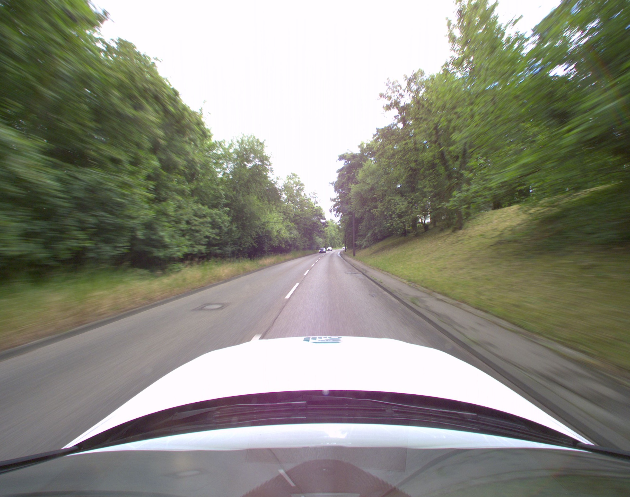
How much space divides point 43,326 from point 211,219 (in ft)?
33.9

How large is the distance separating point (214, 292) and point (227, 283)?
5.89 feet

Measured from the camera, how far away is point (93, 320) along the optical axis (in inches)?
186

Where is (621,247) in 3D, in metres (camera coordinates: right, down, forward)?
(6.84, 0.00, 5.33)

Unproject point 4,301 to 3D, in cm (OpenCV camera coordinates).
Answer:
(-519, 88, 388)

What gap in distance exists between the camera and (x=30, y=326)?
385 cm

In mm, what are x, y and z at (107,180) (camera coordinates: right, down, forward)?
(-5455, -1684, 6075)

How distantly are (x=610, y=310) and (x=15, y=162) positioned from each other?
9.51 m

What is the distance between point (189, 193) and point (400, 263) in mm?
11814

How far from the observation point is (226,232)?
15510mm

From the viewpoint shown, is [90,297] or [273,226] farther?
[273,226]

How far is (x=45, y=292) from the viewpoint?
4403mm

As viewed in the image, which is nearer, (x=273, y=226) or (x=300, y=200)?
(x=273, y=226)

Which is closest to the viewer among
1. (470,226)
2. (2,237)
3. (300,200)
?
(2,237)

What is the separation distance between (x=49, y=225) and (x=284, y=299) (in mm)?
5580

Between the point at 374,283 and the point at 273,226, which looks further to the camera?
the point at 273,226

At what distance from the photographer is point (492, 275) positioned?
265 inches

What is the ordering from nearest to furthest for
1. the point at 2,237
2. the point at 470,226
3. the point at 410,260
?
the point at 2,237 < the point at 410,260 < the point at 470,226

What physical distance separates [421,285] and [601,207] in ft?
23.4

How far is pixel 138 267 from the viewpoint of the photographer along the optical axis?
10623 millimetres

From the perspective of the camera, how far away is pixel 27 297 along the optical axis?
162 inches

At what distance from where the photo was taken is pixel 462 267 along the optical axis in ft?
28.6

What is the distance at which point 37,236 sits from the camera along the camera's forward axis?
5032mm
